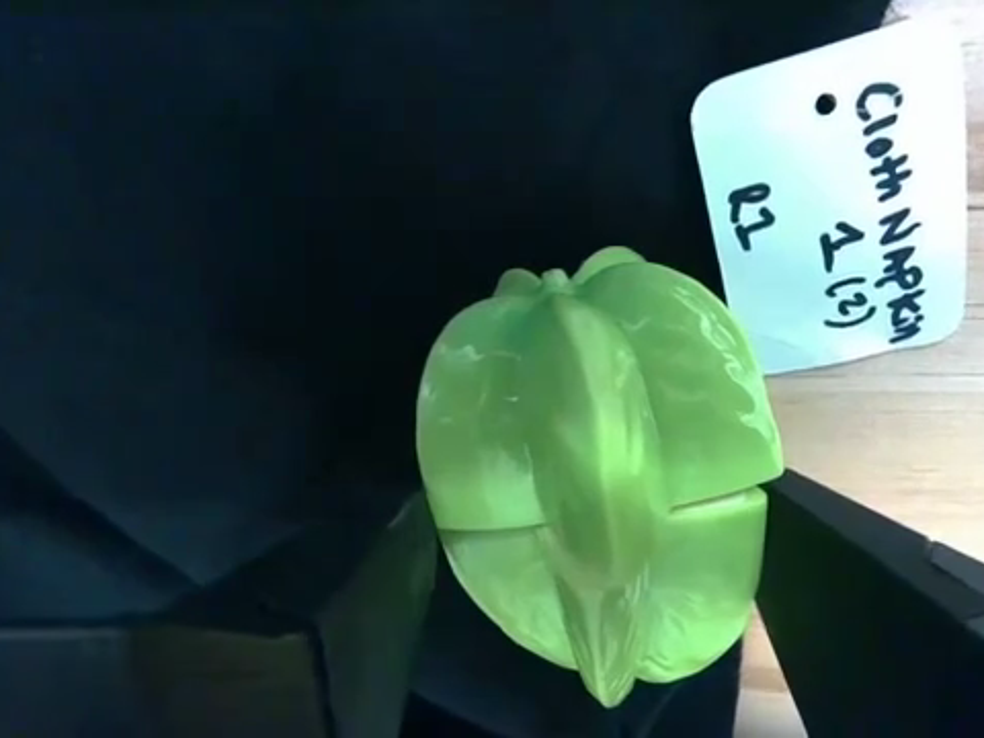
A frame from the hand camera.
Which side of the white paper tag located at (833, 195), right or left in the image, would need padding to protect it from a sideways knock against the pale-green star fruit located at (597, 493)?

Left

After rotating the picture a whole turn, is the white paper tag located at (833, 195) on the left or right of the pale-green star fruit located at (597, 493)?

Right

